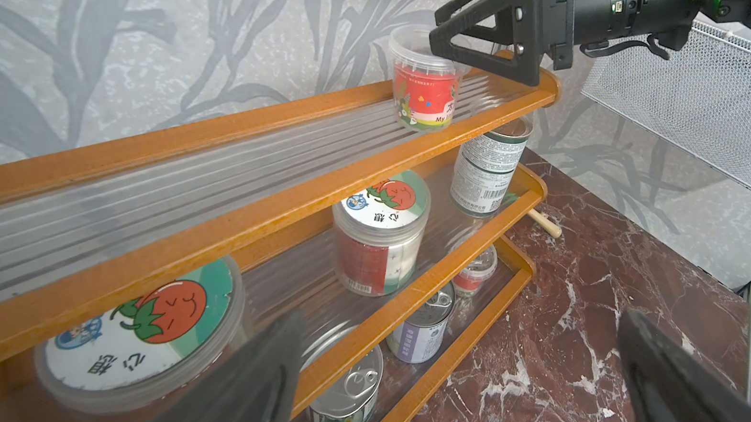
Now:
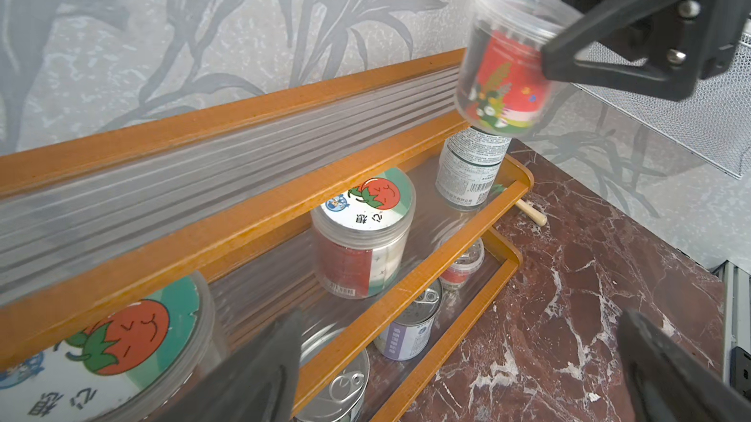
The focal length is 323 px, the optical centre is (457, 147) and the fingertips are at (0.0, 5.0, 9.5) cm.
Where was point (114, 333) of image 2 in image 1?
[160, 307]
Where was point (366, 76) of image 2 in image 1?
[387, 85]
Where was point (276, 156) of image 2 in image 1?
[303, 155]
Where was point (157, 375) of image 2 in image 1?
[195, 347]
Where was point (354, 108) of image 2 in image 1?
[374, 114]
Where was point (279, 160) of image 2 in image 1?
[304, 160]
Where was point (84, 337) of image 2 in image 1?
[135, 309]
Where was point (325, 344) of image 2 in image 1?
[341, 338]
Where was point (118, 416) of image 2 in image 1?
[162, 379]
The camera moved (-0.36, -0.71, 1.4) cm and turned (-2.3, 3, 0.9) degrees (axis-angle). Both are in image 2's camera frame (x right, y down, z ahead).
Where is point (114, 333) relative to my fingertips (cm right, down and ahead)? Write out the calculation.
Match in image 1: (160, 307)
Lens distortion: small
Corrected for the turn = (160, 307) rotated by (2.3, -3, -0.9) degrees = (136, 304)
Disparity in y = 304 - 333 = -29 px
Pixels from centre = 304 - 147 = 157 px
Depth = (focal length * move down - pixels from centre * move ahead) / disparity = (323 * (-0.71) - 157 * 1.4) / (-29) = (-229.33 - 219.8) / (-29) = -449.13 / (-29) = 15.5 cm
Right of the camera ~ -16.6 cm
Down from the camera ~ 8.4 cm
From the fingertips = (right, down, depth) - fingertips = (-16.6, 8.4, 15.5) - (0.0, 5.0, 9.5) = (-16.6, 3.4, 6.0) cm
Would the fingertips close on that exact spot? no
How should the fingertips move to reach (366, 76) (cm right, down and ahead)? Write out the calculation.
Match in image 1: (387, 85)
Lens distortion: small
Corrected for the turn = (387, 85) rotated by (2.3, -3, -0.9) degrees = (367, 72)
Disparity in y = 72 - 76 = -4 px, too small to triangulate
Depth ~ 30.0 cm
Right of the camera ~ -8.5 cm
Down from the camera ~ -6.2 cm
From the fingertips = (right, down, depth) - fingertips = (-8.5, -6.2, 30.0) - (0.0, 5.0, 9.5) = (-8.5, -11.2, 20.5) cm
Would the fingertips close on that exact spot? no
